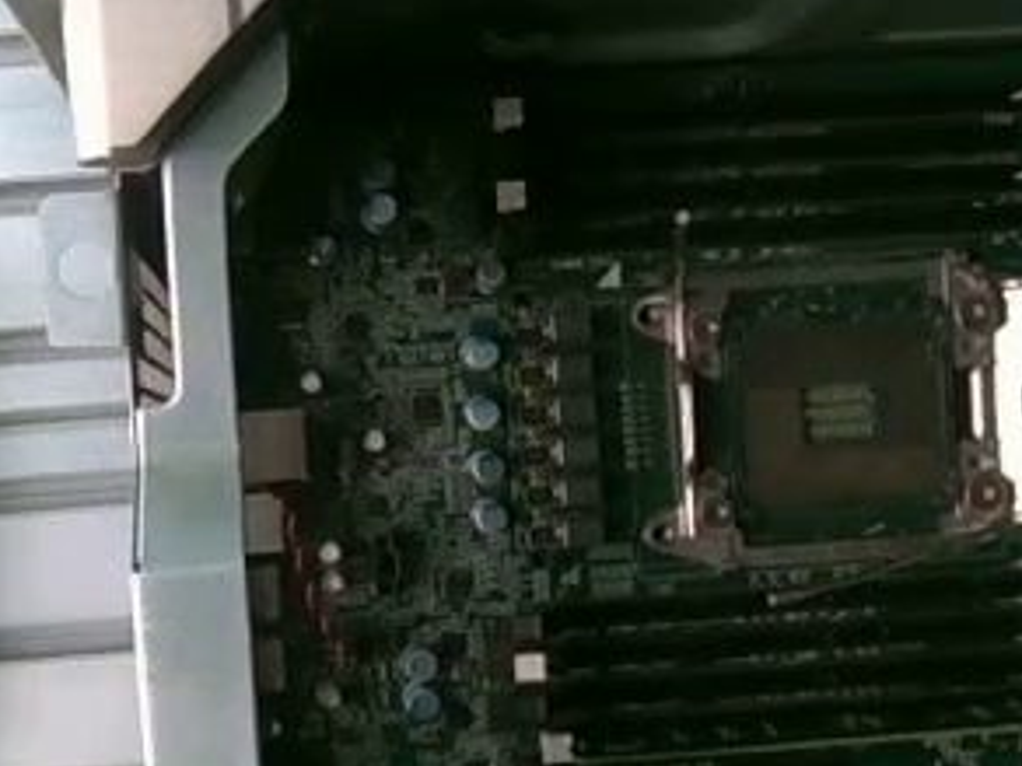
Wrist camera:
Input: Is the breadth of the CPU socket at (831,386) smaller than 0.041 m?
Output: no
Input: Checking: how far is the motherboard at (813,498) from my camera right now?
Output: about 0.354 m
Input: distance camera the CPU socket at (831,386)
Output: about 0.354 m
